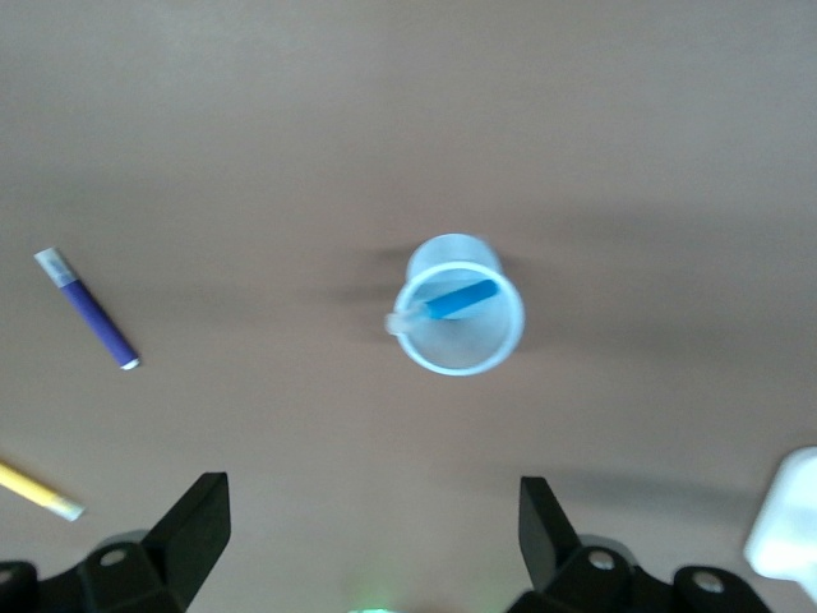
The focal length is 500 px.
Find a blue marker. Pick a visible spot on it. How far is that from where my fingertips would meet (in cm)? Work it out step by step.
Where the fingertips would meet: pixel (379, 488), depth: about 16.4 cm
Blue marker: pixel (49, 258), depth: about 44.8 cm
Forward = object depth - fingertip depth = 44.8 - 16.4 = 28.4 cm
Right of the fingertips: about -32.1 cm
Down from the fingertips: about -10.5 cm
Straight-line distance = sqrt(forward^2 + right^2 + down^2) = sqrt(28.4^2 + (-32.1)^2 + (-10.5)^2) = 44.1 cm
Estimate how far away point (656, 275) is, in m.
0.43
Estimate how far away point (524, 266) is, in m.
0.44
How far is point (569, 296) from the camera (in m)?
0.45
